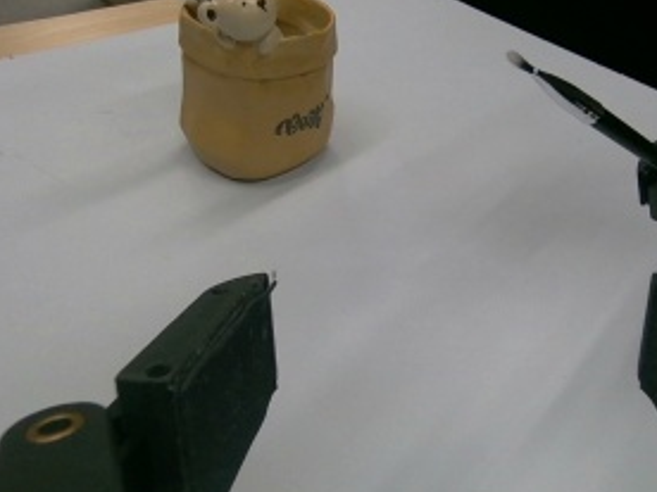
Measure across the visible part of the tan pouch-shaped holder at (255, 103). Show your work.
Real size ≈ 7.6 cm
Edge pixels: (183, 89), (330, 85)
Apparent size = sqrt((330 - 183)^2 + (89 - 85)^2) = 147 px
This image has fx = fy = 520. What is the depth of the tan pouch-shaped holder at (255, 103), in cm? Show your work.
Distance = focal length * real size / apparent size = 520 * 7.6 / 147 = 26.9 cm
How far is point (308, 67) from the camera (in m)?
0.260
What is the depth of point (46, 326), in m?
0.206
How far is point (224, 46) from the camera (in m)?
0.234
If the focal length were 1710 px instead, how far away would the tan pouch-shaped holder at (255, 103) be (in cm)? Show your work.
Distance = focal length * real size / apparent size = 1710 * 7.6 / 147 = 88.4 cm
